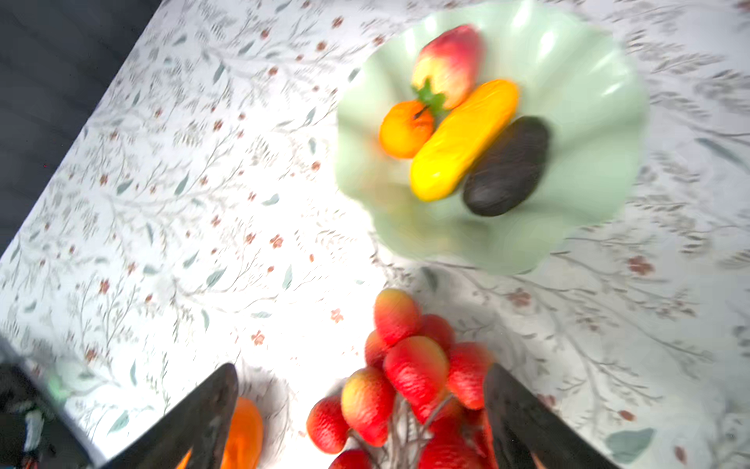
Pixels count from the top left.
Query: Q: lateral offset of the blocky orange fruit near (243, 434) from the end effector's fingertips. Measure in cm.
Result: Left 9.4 centimetres
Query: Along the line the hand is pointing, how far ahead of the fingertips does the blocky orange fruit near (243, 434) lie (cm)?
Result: Approx. 5.9 centimetres
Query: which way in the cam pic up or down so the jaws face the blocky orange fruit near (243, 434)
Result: Down
